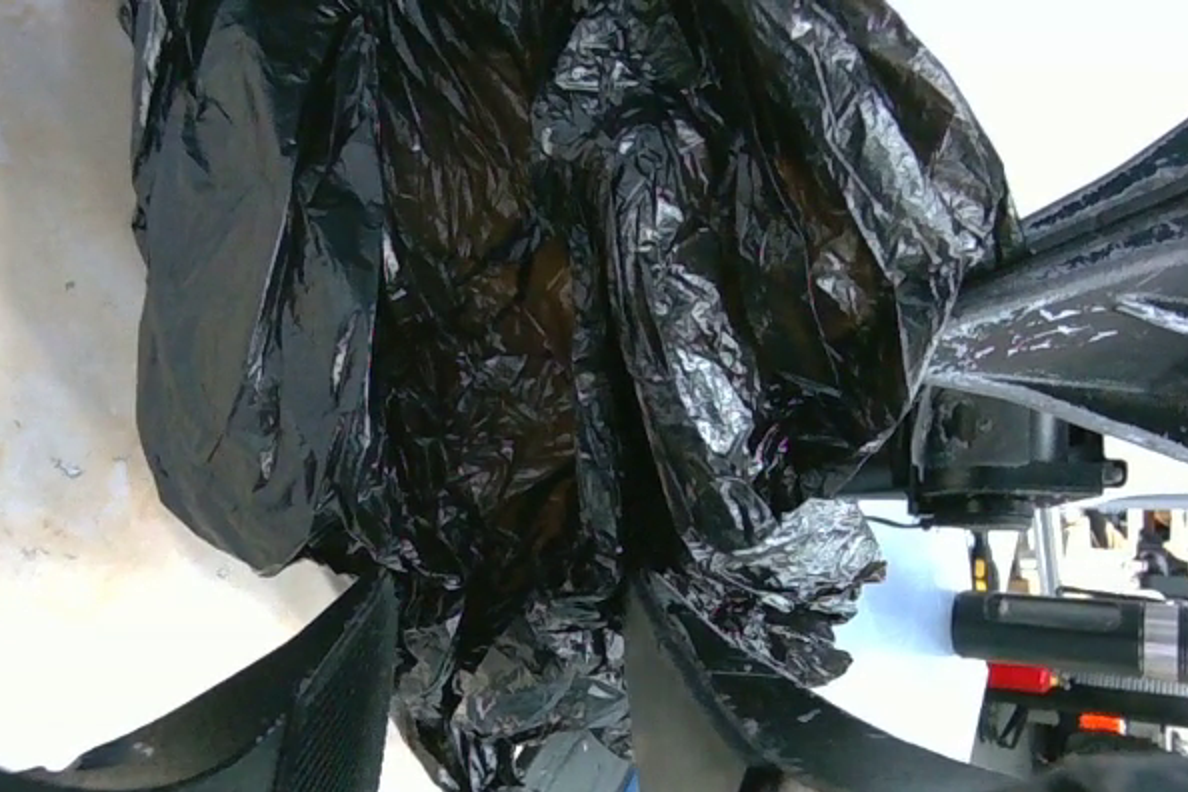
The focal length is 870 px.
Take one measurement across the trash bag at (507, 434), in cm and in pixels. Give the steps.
True size ≈ 12.7 cm
Edge pixels: (141, 434), (891, 434)
Size in pixels = 891 - 141 = 750 px
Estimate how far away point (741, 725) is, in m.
0.083
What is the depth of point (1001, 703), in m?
4.931
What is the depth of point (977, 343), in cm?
14.3
